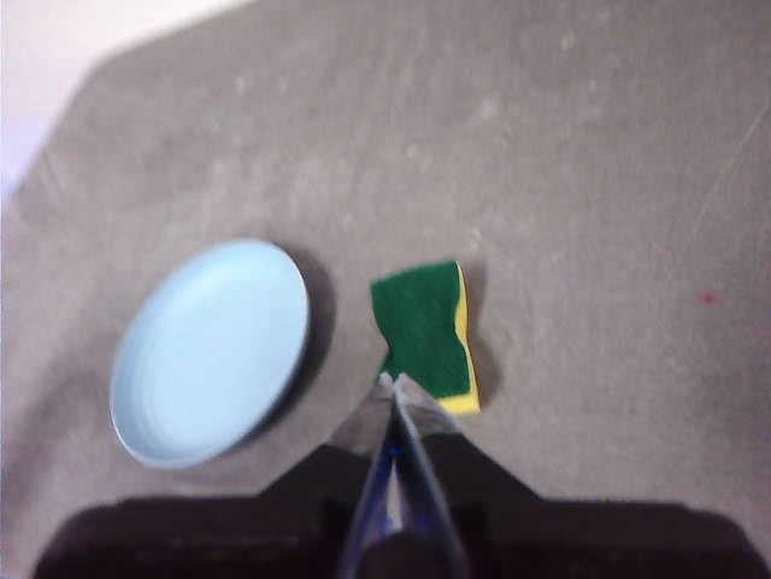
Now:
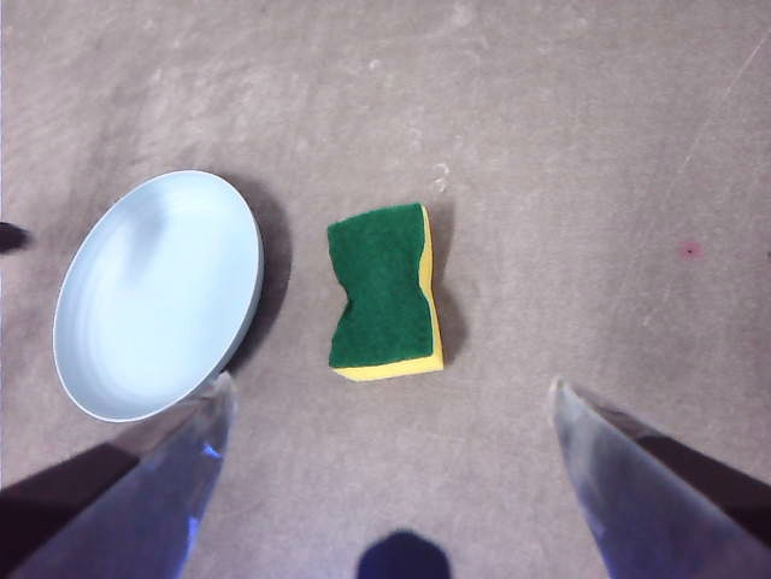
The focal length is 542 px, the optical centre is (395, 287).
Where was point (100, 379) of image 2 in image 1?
[151, 431]
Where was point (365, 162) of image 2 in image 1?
[404, 231]
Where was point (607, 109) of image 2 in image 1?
[623, 180]
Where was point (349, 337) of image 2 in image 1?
hidden
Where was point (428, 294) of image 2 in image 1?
[464, 341]
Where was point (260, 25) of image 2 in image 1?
[313, 124]
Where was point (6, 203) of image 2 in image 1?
[75, 278]
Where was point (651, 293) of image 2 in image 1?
[674, 337]
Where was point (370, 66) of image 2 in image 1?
[409, 153]
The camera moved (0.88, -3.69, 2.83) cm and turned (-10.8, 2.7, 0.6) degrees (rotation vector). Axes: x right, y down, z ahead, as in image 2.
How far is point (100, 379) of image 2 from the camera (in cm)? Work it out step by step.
In image 1: (151, 431)
Lens distortion: small
Corrected for the turn = (151, 431) rotated by (10.8, -2.7, -0.6) degrees = (129, 330)
Disparity in y = 330 - 379 = -49 px
Pixels from centre = 330 - 287 = 43 px
Depth = (focal length · move down - pixels from centre · move ahead) / disparity = (542 · (-3.69) - 43 · 2.83) / (-49) = (-1999.98 - 121.69) / (-49) = -2121.67 / (-49) = 43.3 cm
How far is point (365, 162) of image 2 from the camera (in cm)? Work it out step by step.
In image 1: (404, 231)
Lens distortion: small
Corrected for the turn = (404, 231) rotated by (10.8, -2.7, -0.6) degrees = (377, 124)
Disparity in y = 124 - 162 = -38 px
Pixels from centre = 124 - 287 = -163 px
Depth = (focal length · move down - pixels from centre · move ahead) / disparity = (542 · (-3.69) - (-163) · 2.83) / (-38) = (-1999.98 - (-461.29)) / (-38) = -1538.69 / (-38) = 40.5 cm
